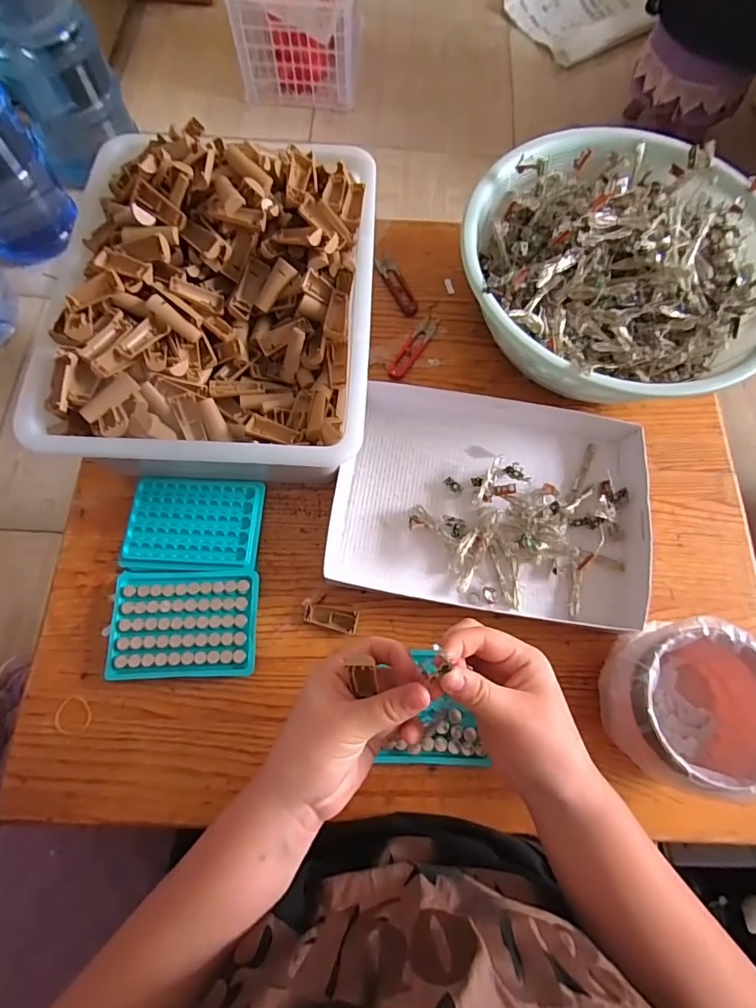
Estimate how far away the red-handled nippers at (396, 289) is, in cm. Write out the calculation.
Edges: (376, 253), (414, 316)
Physical span ≈ 8.9 cm
Span in the image = sqrt((414 - 376)^2 + (316 - 253)^2) = 74 px
Focal length ≈ 490 px
Depth = focal length * physical span / span in the image = 490 * 8.9 / 74 = 58.9 cm
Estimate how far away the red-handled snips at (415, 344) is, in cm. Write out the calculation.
Edges: (433, 319), (391, 380)
Physical span ≈ 8.6 cm
Span in the image = sqrt((433 - 391)^2 + (380 - 319)^2) = 74 px
Depth = focal length * physical span / span in the image = 490 * 8.6 / 74 = 56.9 cm
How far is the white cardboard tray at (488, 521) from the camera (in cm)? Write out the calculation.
Edges: (335, 482), (651, 532)
Physical span ≈ 32.2 cm
Span in the image = sqrt((651 - 335)^2 + (532 - 482)^2) = 320 px
Depth = focal length * physical span / span in the image = 490 * 32.2 / 320 = 49.3 cm
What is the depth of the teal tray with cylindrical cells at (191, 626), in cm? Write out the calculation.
Edges: (107, 628), (255, 628)
Physical span ≈ 13.7 cm
Span in the image = 255 - 107 = 148 px
Depth = focal length * physical span / span in the image = 490 * 13.7 / 148 = 45.4 cm
